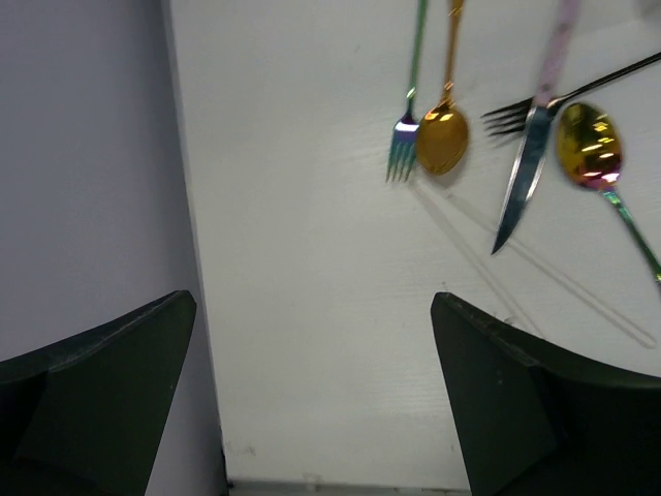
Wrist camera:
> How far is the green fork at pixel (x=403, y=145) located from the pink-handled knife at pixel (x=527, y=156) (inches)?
Estimated: 3.9 inches.
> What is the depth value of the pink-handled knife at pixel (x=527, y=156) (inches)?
Its depth is about 12.3 inches.
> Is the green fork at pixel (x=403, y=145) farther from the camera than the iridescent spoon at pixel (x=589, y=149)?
Yes
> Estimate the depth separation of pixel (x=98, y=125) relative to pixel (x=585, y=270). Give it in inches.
Looks like 2.7 inches.
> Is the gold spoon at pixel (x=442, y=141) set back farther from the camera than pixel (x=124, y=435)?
Yes
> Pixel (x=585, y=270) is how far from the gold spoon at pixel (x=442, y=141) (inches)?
Close to 5.8 inches.
